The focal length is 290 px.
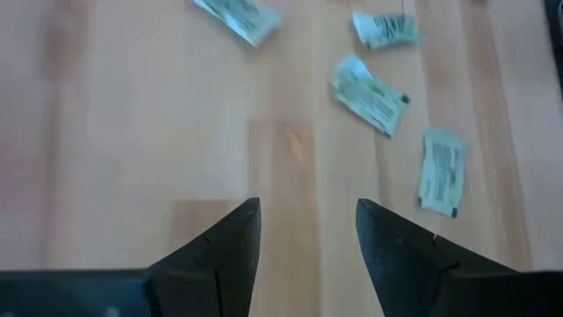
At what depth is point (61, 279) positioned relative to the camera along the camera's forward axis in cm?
3.5

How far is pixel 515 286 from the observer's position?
0.042 meters

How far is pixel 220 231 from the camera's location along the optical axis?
7.7 cm

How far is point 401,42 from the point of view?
0.209 metres

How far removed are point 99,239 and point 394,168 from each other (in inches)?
7.00

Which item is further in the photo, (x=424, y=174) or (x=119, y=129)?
(x=424, y=174)

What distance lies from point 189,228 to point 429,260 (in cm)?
12.5

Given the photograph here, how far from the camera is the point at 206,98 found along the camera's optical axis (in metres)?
0.167

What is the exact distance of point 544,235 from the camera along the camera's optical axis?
0.216 metres

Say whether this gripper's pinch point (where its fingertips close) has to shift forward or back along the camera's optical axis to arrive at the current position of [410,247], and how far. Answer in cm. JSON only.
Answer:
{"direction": "back", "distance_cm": 4.0}

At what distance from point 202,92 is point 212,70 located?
0.015m

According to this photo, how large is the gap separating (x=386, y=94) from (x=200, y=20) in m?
0.130

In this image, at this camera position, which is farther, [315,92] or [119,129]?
[315,92]

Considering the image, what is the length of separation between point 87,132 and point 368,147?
16.4cm

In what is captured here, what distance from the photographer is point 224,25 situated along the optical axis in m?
0.177

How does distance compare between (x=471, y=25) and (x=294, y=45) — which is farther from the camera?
(x=471, y=25)

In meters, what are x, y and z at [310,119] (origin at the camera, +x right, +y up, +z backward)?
(0.017, 0.027, -0.182)

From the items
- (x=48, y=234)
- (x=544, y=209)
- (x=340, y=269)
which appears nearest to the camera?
(x=48, y=234)

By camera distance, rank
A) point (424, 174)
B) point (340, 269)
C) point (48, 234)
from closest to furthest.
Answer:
point (48, 234) → point (340, 269) → point (424, 174)

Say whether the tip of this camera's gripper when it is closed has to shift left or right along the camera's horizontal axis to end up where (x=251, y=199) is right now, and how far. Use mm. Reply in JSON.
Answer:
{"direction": "left", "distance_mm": 22}

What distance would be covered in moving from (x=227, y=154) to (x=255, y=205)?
7.2 cm

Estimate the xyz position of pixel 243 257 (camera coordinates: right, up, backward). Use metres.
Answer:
(-0.011, -0.026, -0.078)

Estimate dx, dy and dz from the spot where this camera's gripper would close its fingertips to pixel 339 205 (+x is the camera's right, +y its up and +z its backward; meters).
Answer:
(0.025, -0.009, -0.068)

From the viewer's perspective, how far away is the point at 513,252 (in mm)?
206

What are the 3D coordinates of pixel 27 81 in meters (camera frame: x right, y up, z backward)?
(-0.133, 0.041, -0.146)

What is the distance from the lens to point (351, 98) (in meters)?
0.188

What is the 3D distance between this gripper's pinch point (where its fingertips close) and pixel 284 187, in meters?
0.062
